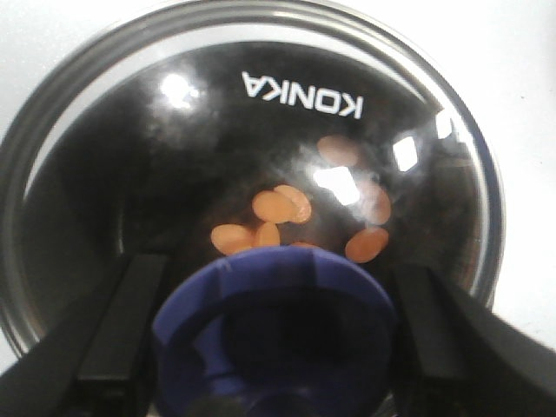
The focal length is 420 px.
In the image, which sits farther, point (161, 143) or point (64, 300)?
point (161, 143)

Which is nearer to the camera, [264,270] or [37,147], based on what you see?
[264,270]

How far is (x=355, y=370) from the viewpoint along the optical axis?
3.89 inches

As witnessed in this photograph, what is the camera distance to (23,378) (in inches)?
2.74

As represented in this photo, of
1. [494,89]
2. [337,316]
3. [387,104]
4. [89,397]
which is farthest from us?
[494,89]

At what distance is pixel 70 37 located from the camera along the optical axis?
21.4cm

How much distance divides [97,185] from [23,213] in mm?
30

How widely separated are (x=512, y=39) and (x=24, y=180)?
0.244m

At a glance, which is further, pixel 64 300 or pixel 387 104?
pixel 387 104

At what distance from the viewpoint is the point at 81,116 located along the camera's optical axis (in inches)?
6.12

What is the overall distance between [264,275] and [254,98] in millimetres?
106

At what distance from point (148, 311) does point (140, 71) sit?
0.339 feet

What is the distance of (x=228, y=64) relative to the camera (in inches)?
6.63

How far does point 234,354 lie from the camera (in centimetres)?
9.5

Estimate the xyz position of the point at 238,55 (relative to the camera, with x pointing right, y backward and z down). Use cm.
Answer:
(-1.6, -16.7, -5.2)

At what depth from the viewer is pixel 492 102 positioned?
238 mm

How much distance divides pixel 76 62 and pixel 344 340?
0.129m

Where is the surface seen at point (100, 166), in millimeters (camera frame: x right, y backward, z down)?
(-69, -167, -9)

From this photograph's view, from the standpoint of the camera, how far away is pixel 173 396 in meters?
0.093

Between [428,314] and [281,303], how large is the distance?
32 millimetres

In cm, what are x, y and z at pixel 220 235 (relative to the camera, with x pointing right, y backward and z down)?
(-2.9, -21.4, 2.3)

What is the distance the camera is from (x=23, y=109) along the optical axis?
0.149 m

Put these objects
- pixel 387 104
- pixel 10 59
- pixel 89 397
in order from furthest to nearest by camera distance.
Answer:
1. pixel 10 59
2. pixel 387 104
3. pixel 89 397
